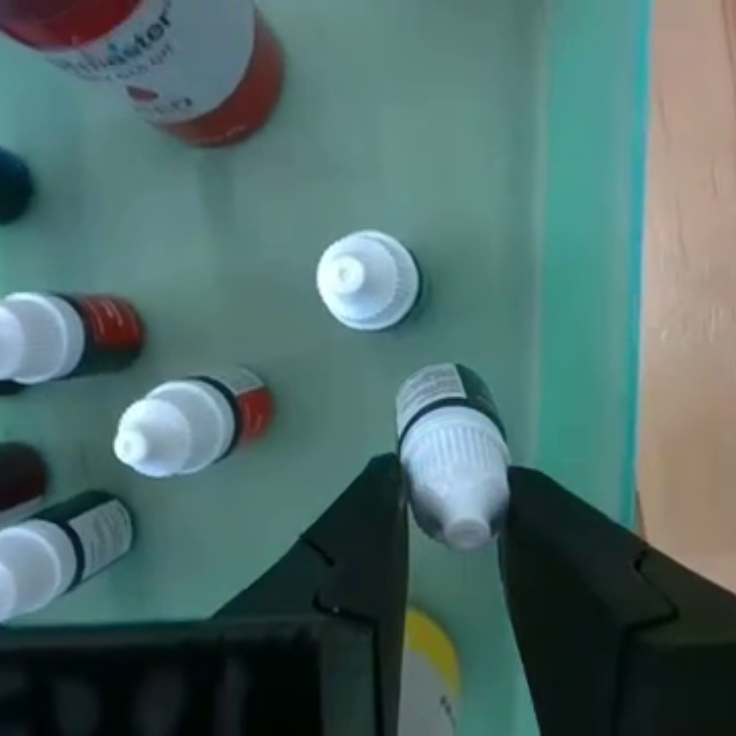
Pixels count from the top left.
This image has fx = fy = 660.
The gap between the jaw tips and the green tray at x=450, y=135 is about 0.082 m.
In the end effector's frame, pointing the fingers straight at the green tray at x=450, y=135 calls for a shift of 0.001 m to the right and 0.055 m up.
